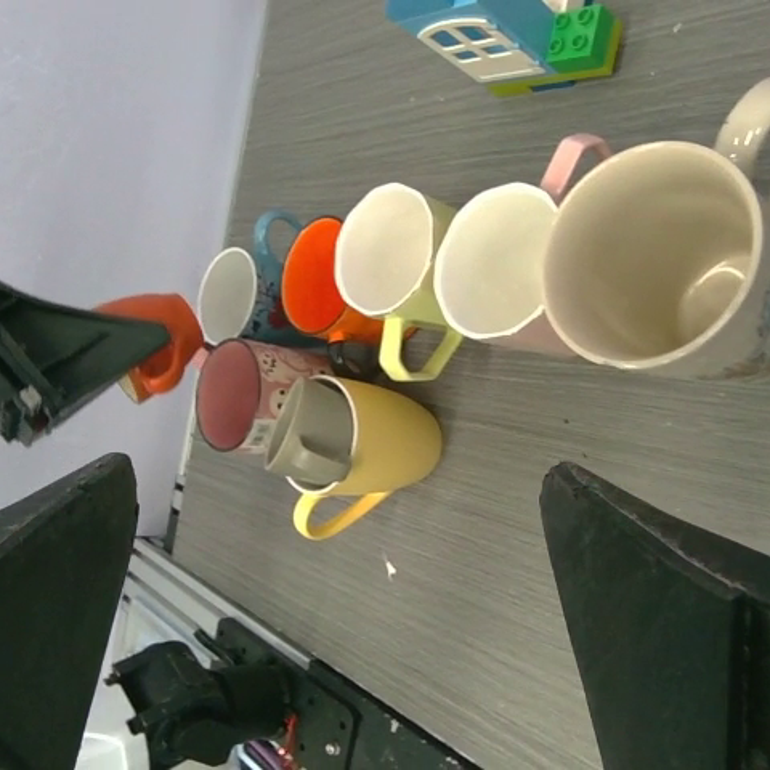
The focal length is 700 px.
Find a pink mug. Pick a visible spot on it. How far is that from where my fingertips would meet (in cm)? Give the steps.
Where the fingertips would meet: at (336, 478), depth ≈ 14.9 cm
Pink mug: at (252, 369), depth ≈ 50.1 cm
Ahead = object depth − fingertip depth = 50.1 − 14.9 = 35.2 cm
Right of the fingertips ≈ -6.8 cm
Down from the fingertips ≈ -3.5 cm
Total distance = √(ahead² + right² + down²) = √(35.2² + (-6.8)² + (-3.5)²) = 36.0 cm
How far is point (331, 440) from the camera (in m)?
0.438
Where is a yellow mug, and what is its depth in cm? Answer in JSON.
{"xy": [400, 440], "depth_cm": 47.2}
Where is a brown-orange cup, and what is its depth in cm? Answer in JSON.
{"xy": [153, 377], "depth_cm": 40.3}
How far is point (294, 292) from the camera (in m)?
0.530
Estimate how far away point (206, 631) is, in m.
0.707
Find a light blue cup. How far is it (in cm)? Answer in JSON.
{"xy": [243, 279], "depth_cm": 55.5}
